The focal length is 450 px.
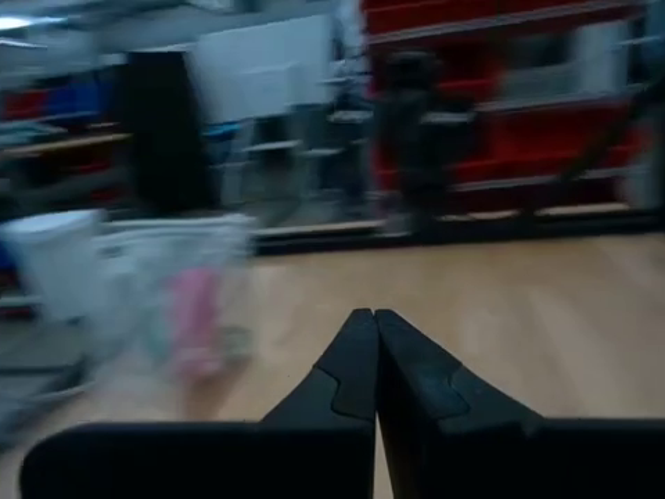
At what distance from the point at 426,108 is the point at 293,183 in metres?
4.624

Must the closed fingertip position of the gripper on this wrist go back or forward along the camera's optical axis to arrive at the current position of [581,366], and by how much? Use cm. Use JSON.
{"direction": "forward", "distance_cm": 28.6}

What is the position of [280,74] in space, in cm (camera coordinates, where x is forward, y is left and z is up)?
(479.2, 55.2, 186.7)

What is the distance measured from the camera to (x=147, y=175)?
431.7cm

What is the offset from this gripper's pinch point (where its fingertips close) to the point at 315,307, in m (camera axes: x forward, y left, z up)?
(0.472, 0.033, -0.054)

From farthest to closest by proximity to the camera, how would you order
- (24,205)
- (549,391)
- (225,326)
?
1. (24,205)
2. (225,326)
3. (549,391)

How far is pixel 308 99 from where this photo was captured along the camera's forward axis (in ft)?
15.931

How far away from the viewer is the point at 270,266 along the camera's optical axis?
0.753m

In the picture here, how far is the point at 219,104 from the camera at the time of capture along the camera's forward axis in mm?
4911

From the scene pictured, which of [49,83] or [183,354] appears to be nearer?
[183,354]

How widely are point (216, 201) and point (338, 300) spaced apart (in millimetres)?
4470

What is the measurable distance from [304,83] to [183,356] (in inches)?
186.44

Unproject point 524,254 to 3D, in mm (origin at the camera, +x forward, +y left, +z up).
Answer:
(663, -285, -7)

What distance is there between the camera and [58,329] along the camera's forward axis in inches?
98.66

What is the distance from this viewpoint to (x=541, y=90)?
2.044 m

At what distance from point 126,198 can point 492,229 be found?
395.3 cm

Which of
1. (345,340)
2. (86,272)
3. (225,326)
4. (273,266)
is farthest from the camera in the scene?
(86,272)

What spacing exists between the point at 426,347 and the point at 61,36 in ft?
21.174

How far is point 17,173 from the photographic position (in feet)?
9.903

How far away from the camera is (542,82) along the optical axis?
82.51 inches

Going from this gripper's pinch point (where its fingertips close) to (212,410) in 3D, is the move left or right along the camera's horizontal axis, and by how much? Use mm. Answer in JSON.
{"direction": "left", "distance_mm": 119}

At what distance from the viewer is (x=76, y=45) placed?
5.199 metres

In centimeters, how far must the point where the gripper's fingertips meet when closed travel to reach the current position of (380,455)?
25.5

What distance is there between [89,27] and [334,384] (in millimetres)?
6363

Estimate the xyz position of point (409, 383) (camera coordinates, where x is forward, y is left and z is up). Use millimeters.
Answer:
(71, -12, -21)

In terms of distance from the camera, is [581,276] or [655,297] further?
[581,276]

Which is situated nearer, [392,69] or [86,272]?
[392,69]
